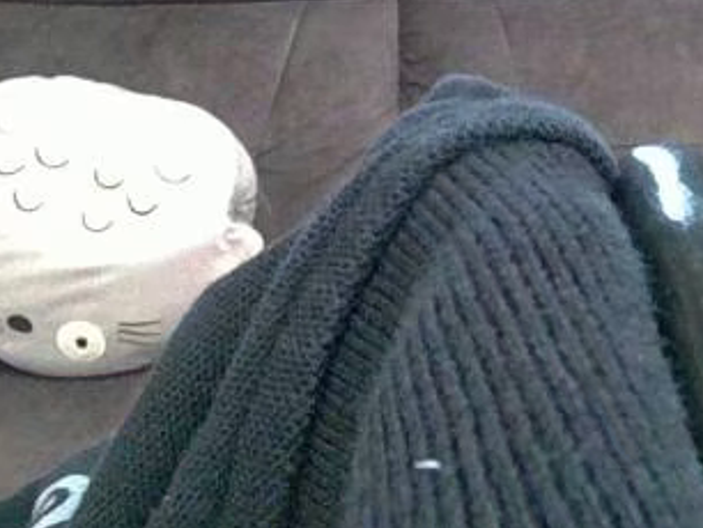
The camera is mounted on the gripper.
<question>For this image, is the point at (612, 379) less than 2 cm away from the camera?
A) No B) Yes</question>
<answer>A</answer>
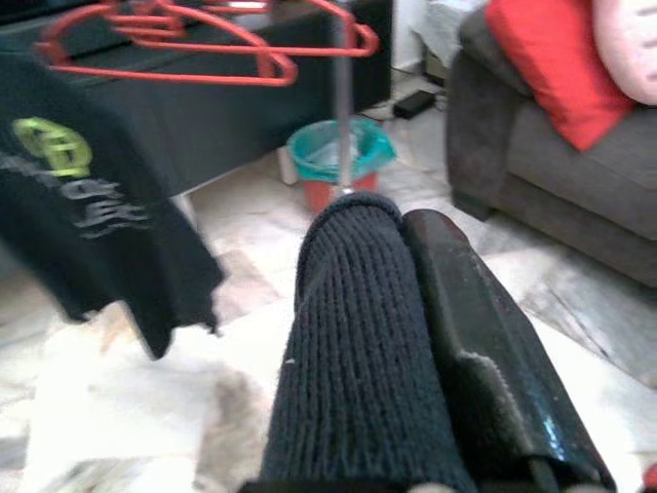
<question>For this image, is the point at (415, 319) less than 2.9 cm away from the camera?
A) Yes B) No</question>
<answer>B</answer>
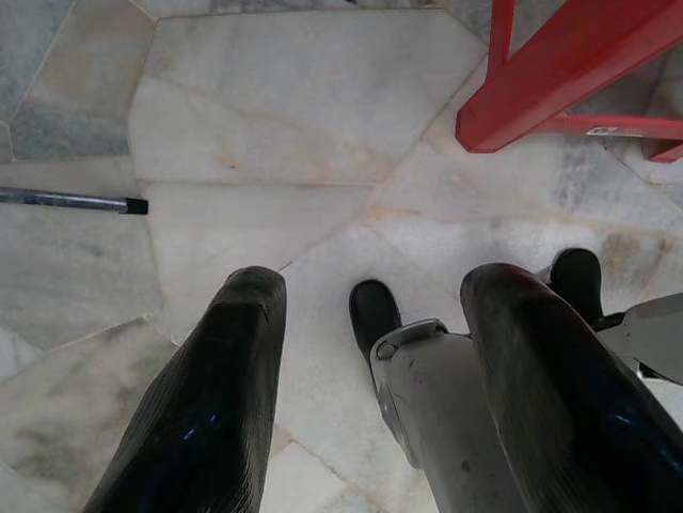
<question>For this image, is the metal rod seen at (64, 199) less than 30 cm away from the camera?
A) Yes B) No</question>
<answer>B</answer>
